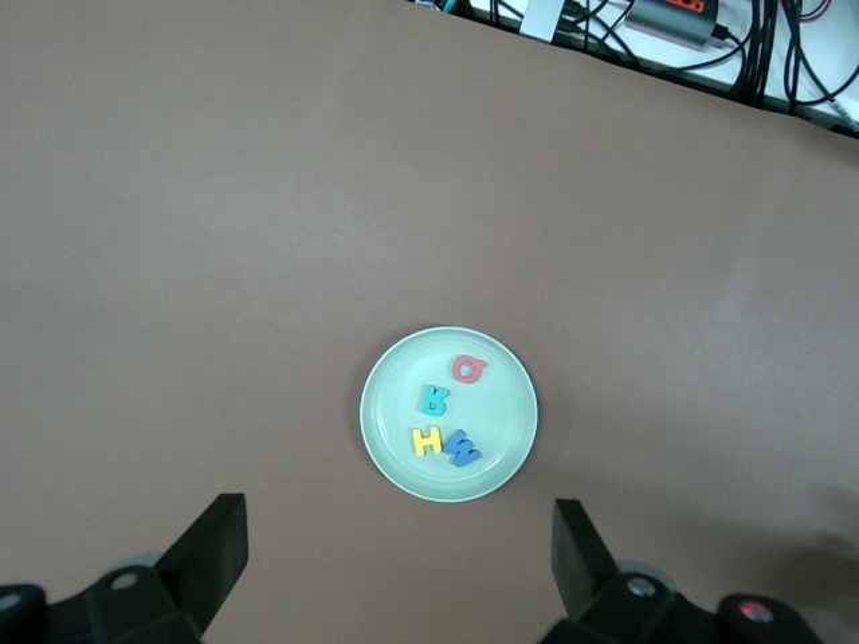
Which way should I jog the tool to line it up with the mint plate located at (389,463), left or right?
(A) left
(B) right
(A)

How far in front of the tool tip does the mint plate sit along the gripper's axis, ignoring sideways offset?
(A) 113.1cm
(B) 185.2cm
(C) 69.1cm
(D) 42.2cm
(D)

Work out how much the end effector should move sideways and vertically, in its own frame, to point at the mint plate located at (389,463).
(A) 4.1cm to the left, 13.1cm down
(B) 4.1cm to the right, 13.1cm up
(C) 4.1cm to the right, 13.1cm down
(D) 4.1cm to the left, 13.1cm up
(A)

